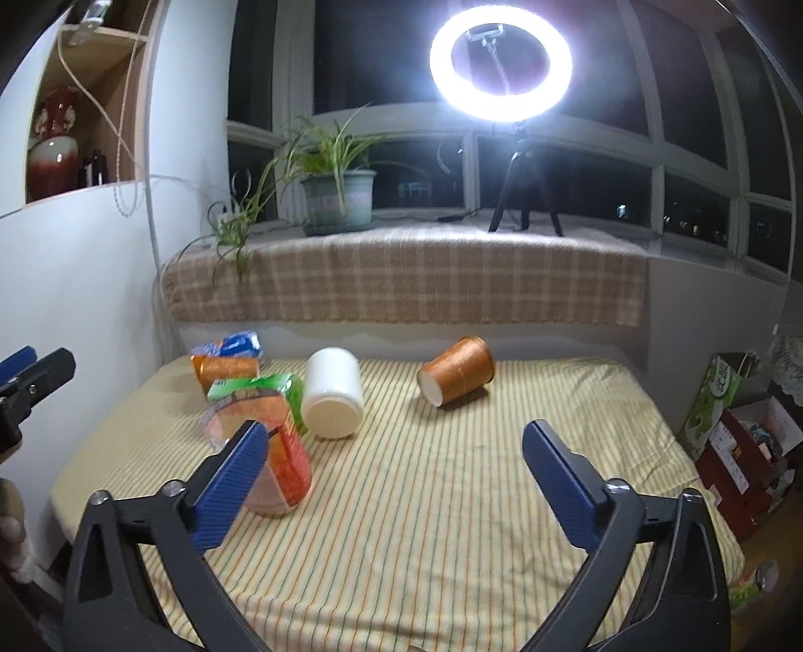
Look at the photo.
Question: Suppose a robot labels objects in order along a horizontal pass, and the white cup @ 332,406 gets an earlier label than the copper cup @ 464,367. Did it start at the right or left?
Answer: Left

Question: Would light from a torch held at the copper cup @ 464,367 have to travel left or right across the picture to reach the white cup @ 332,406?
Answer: Left

